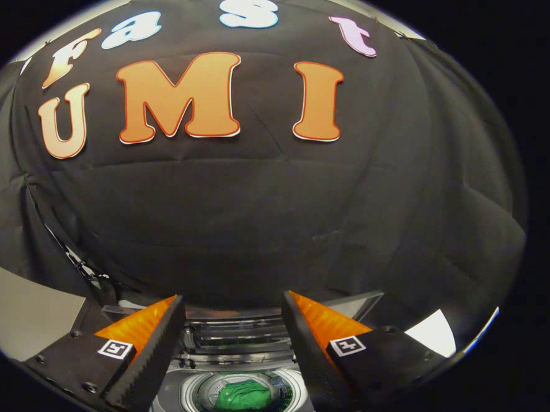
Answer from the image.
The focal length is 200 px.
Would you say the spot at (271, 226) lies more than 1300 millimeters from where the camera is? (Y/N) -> N
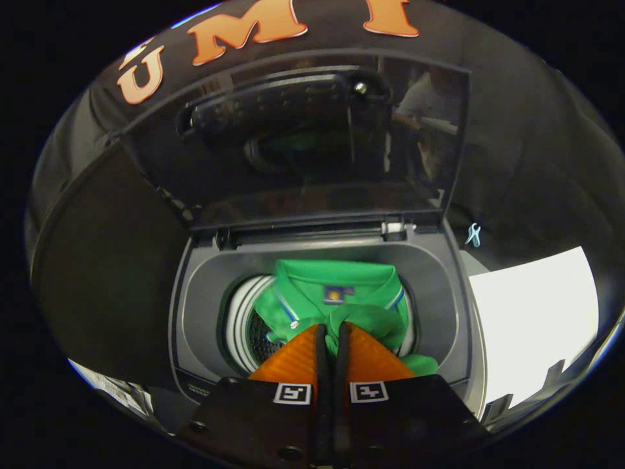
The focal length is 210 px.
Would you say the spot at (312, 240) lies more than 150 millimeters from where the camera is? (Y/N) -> Y
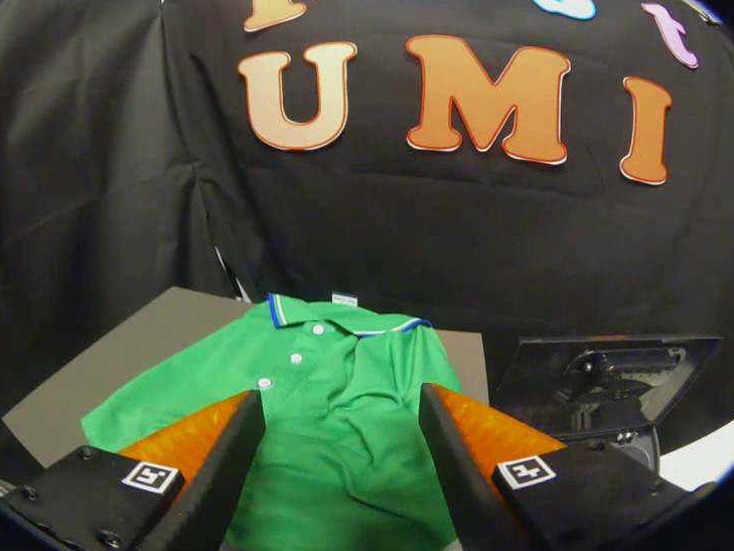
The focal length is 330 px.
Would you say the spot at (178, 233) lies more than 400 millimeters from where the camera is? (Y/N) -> Y
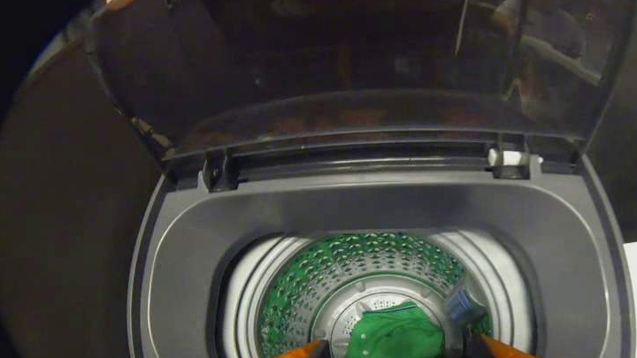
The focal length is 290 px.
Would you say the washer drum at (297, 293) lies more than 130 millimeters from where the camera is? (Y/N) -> Y
